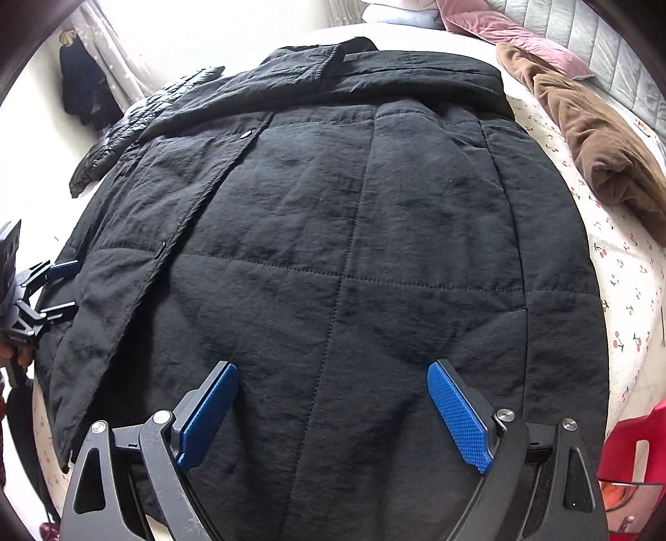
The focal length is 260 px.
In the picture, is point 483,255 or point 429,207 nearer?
point 483,255

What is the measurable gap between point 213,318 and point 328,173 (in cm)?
12.7

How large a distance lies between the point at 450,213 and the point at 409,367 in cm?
9.4

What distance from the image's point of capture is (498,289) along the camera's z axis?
0.376 ft

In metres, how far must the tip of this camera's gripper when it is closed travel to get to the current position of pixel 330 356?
0.01

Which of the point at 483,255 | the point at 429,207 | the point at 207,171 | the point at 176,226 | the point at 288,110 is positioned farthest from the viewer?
the point at 288,110

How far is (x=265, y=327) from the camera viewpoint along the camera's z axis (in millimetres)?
128

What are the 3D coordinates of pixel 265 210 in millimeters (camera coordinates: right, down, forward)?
(-47, -57, 166)

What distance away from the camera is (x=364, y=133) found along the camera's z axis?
0.19 metres

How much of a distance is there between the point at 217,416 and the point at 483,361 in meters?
0.12

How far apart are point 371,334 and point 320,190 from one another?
105mm

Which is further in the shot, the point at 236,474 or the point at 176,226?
the point at 176,226

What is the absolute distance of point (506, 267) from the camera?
0.386ft

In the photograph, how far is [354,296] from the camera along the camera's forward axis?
0.13 m

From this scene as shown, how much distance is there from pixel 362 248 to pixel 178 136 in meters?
0.35

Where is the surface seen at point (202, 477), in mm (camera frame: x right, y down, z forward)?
(-68, 95, 95)

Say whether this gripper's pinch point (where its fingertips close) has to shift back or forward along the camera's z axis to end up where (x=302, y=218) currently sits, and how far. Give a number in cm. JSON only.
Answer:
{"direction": "forward", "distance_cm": 2.8}

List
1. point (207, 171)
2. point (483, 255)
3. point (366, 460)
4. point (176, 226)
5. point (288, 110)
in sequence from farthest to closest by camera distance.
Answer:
point (288, 110) → point (207, 171) → point (176, 226) → point (483, 255) → point (366, 460)

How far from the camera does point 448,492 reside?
80 mm

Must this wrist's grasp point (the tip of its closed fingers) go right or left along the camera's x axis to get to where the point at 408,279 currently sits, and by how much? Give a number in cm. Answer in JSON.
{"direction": "right", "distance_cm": 3.7}

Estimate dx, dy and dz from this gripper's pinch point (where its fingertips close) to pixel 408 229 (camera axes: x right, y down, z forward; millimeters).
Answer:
(42, -73, 11)

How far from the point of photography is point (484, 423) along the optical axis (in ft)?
0.21

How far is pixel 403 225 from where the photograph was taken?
14.2 cm

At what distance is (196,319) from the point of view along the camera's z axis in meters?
0.14

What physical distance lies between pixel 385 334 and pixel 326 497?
8.1cm

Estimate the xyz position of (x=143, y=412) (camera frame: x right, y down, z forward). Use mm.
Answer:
(-117, 73, 114)

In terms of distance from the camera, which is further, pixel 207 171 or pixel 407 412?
pixel 207 171
